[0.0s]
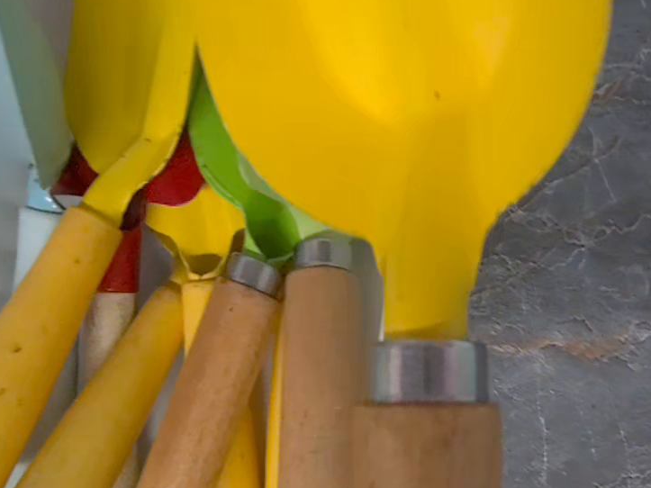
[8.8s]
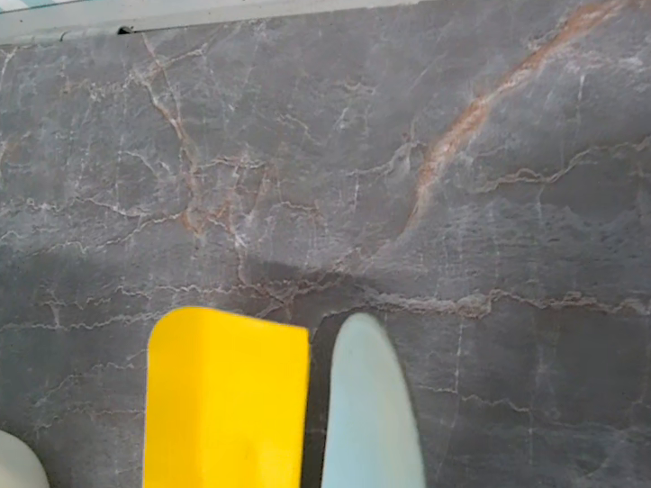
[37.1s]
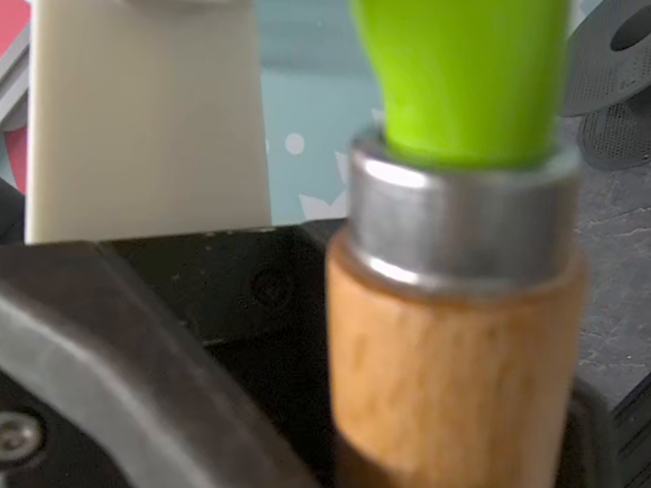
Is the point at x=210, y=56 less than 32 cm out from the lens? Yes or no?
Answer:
Yes.
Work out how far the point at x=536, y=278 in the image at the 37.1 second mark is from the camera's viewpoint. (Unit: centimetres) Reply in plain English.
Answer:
It's 4.8 cm away.
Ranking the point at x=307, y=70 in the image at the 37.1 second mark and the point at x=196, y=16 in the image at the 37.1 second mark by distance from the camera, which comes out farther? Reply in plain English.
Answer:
The point at x=307, y=70 in the image at the 37.1 second mark, I'd say.
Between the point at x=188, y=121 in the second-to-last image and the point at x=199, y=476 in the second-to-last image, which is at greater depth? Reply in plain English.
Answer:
The point at x=188, y=121 in the second-to-last image, I'd say.
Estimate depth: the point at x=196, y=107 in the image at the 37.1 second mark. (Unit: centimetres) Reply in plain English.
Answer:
13.2 cm.
